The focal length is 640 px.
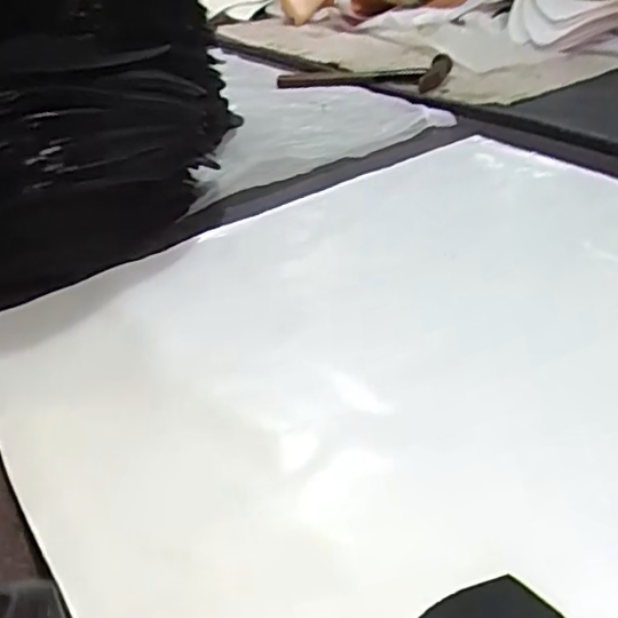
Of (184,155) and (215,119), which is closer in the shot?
(184,155)

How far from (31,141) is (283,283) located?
19.1cm

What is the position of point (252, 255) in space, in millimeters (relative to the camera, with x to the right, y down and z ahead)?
(-41, -39, 471)

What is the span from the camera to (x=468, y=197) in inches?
20.10

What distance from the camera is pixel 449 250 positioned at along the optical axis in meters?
0.484

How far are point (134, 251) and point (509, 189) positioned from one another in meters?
0.297

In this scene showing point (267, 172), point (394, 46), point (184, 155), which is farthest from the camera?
point (394, 46)

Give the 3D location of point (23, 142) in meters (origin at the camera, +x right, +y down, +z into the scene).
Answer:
(-0.188, -0.110, 0.424)

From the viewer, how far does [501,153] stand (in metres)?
0.570

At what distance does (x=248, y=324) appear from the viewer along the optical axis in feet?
1.354

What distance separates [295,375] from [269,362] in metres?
0.020

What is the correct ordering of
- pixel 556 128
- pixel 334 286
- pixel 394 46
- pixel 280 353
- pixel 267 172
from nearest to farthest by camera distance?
pixel 280 353 < pixel 334 286 < pixel 267 172 < pixel 556 128 < pixel 394 46

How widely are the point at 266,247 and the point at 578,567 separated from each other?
29.4 centimetres

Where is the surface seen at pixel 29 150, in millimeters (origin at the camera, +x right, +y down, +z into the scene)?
(-188, -106, 432)

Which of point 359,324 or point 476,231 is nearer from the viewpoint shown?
point 359,324

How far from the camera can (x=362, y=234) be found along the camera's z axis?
1.604 ft

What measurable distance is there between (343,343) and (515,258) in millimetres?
180

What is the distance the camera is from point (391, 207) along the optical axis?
1.687ft

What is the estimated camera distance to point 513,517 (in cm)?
38.8

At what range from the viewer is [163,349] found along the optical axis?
40.7cm

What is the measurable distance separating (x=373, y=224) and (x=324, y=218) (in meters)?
0.039

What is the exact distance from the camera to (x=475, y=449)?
1.272ft
